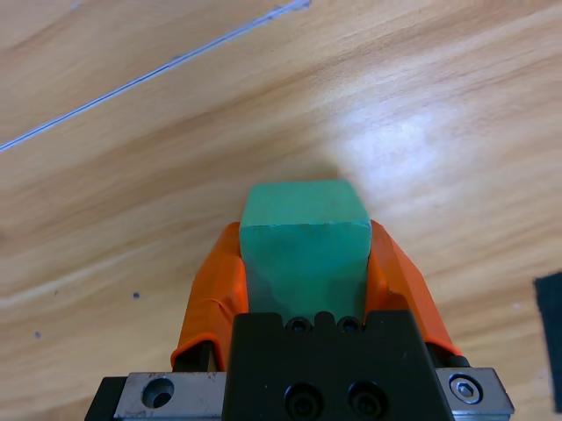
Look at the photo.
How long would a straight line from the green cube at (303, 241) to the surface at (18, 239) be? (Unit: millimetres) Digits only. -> 148
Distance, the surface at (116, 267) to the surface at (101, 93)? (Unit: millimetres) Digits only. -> 84
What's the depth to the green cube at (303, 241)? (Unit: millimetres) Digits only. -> 109
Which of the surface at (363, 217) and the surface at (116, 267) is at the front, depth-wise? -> surface at (363, 217)
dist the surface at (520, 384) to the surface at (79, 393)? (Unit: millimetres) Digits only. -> 260
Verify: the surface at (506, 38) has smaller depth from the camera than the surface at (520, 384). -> yep
